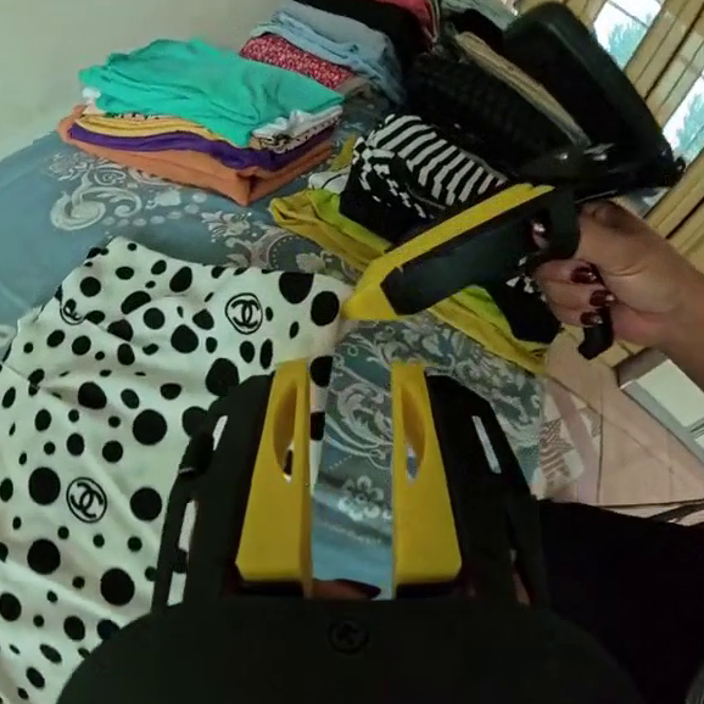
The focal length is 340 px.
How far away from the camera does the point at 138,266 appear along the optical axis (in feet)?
1.316

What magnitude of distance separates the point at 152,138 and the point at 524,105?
86.3 centimetres

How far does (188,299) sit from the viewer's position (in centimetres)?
37.9

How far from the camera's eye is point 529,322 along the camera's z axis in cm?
46.5

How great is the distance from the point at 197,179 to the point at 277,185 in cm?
14.3

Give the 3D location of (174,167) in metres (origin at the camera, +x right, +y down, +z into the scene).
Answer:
(-0.309, -0.330, 0.513)

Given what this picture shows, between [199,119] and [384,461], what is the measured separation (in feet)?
1.849

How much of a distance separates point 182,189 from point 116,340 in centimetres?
34.0

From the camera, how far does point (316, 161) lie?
26.38 inches

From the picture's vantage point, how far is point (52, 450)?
0.256 m

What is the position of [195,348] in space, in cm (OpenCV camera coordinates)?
(-17.0, -0.5, 35.2)

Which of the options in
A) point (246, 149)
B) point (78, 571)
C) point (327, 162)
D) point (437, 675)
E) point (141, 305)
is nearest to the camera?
point (437, 675)

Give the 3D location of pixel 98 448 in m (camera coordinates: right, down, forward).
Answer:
(-0.255, 0.092, 0.278)

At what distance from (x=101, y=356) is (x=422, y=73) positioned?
3.276ft

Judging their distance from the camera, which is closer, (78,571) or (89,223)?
(78,571)

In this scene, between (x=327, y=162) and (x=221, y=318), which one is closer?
(x=221, y=318)

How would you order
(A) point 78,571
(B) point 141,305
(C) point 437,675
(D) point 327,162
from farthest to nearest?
(D) point 327,162, (B) point 141,305, (A) point 78,571, (C) point 437,675

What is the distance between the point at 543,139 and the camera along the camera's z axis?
726mm

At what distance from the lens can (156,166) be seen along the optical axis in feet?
1.704

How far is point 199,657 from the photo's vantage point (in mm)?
38

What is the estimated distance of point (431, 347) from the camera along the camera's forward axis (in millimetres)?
479

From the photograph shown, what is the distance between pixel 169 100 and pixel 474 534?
66.9 centimetres
